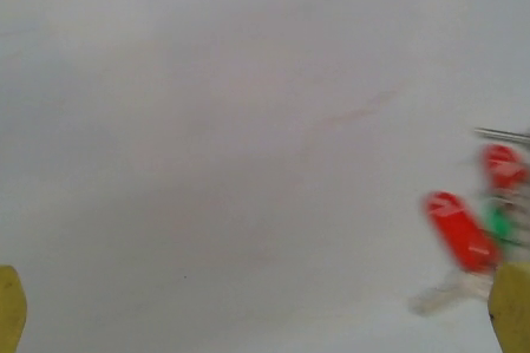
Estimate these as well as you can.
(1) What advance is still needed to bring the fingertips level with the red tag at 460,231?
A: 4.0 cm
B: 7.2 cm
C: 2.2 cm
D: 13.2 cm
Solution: D: 13.2 cm
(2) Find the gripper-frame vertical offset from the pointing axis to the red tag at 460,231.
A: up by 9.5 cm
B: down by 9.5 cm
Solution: B: down by 9.5 cm
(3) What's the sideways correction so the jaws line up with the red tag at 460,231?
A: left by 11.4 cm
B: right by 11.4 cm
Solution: B: right by 11.4 cm
